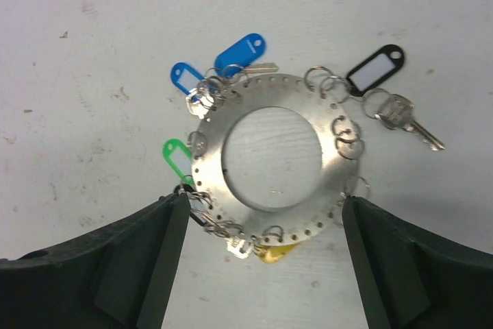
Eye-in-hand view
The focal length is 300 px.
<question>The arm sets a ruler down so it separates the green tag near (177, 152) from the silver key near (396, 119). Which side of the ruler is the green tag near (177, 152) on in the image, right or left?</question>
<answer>left</answer>
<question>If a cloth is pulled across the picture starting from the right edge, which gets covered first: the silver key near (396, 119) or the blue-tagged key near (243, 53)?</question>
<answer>the silver key</answer>
